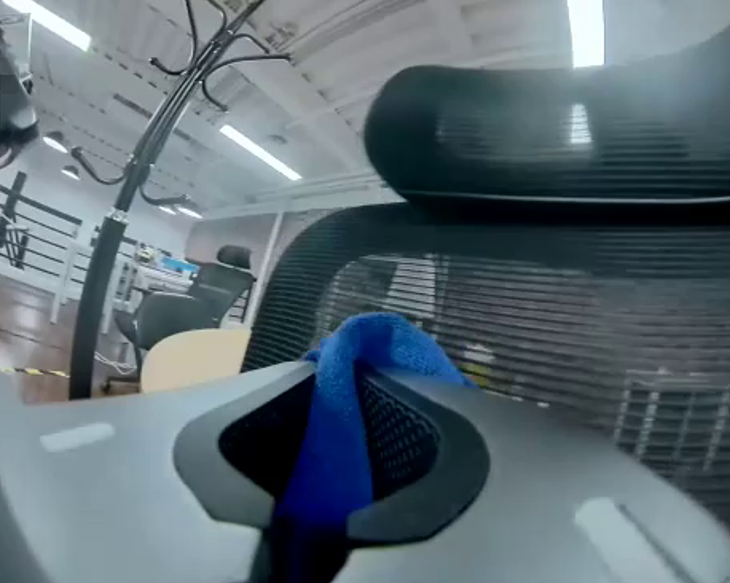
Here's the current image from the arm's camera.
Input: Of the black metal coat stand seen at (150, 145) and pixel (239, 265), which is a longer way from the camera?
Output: Pixel (239, 265) is further away.
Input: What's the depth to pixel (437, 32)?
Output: It's about 1.13 m away.
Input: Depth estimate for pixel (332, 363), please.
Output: 0.10 m, roughly.
